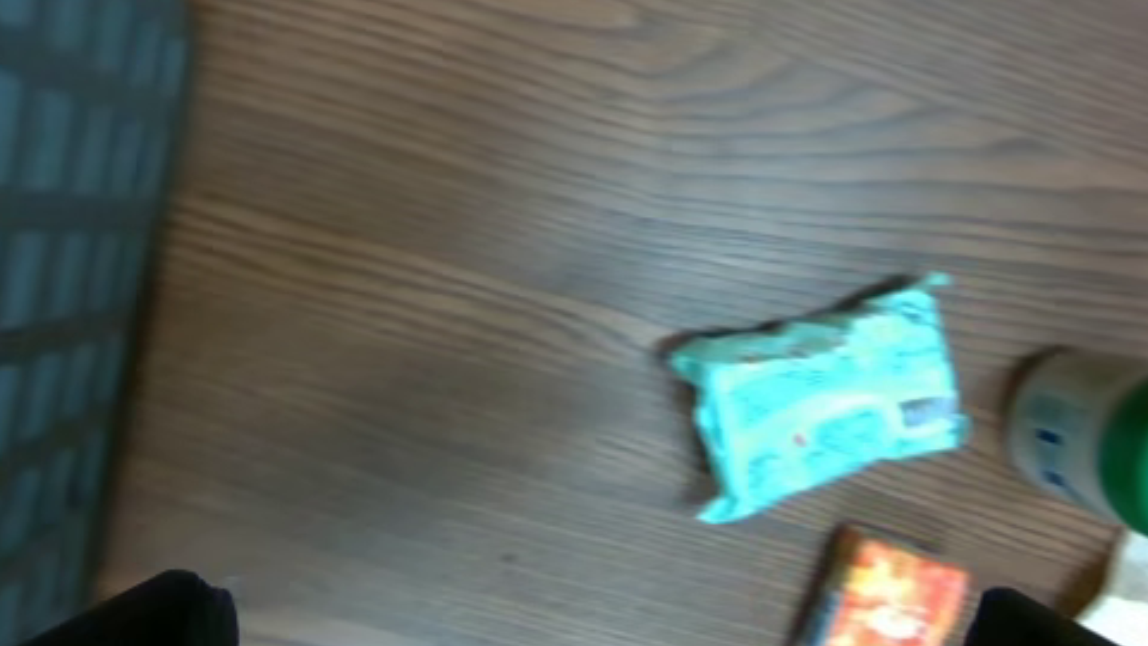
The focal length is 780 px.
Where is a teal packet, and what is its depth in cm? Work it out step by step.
Pixel: (826, 391)
Edge pixels: (699, 434), (951, 366)
Size in the image = √((951 - 699)² + (434 - 366)²) = 261 px
Physical size ≈ 11.2 cm
Depth = focal length · physical size / size in the image = 780 · 11.2 / 261 = 33.5 cm
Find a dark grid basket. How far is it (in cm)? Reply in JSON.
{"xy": [8, 10], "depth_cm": 17.1}
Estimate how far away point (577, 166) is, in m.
0.324
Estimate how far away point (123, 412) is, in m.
0.318
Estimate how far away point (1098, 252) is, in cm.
34.9
